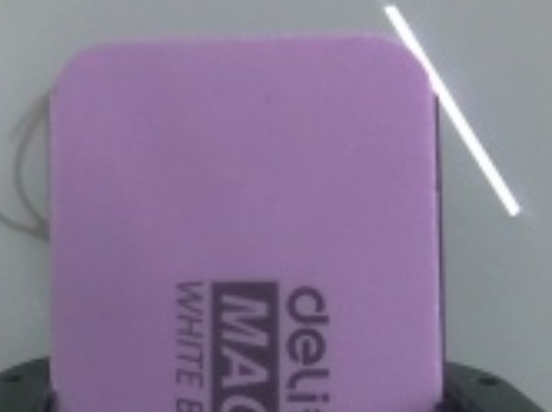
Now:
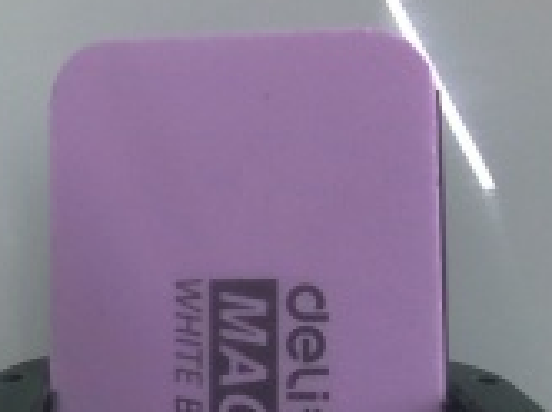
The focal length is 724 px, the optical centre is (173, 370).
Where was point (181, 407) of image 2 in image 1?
moved
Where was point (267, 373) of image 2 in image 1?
moved
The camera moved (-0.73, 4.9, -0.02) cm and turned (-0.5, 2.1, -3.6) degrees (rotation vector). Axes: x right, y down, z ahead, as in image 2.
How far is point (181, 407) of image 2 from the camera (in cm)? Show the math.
In image 1: it moved, so can't triangulate
Estimated depth: about 7.9 cm
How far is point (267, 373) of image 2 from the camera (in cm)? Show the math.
In image 1: it moved, so can't triangulate
Estimated depth: about 7.9 cm
